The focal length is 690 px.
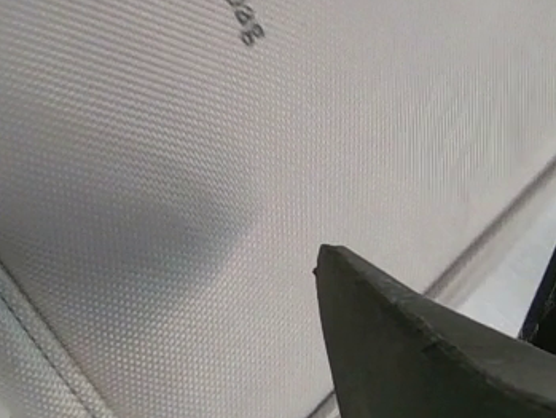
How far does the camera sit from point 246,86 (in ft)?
0.550

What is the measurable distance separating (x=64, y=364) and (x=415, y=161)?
112 mm

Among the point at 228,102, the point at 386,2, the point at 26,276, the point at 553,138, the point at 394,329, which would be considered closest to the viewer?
the point at 394,329

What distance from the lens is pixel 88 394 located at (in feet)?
0.482

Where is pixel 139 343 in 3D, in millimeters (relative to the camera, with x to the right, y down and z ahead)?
(-32, 31, 157)

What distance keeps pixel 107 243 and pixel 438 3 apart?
4.64 inches

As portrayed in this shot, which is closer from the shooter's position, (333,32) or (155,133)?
(155,133)

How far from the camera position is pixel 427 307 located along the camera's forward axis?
113 millimetres

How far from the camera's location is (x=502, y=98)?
0.219 metres

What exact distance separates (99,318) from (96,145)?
3.9cm

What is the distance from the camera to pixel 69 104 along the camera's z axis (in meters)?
0.143

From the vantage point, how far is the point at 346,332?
13.3 centimetres

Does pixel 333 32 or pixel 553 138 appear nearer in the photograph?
pixel 333 32

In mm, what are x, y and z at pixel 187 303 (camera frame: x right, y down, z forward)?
(-22, 23, 164)

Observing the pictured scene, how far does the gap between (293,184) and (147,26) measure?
0.182 feet

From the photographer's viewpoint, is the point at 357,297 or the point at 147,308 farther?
the point at 147,308

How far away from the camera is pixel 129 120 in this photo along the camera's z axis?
15.0 cm

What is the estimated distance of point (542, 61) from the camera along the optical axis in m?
0.228

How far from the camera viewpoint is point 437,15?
20.3 cm

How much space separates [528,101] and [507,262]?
17.3 cm

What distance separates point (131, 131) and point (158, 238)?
0.026 meters

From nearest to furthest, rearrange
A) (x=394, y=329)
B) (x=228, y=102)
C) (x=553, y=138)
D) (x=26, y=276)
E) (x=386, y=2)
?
(x=394, y=329) < (x=26, y=276) < (x=228, y=102) < (x=386, y=2) < (x=553, y=138)

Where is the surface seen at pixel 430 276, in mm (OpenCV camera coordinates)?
(43, 19, 211)
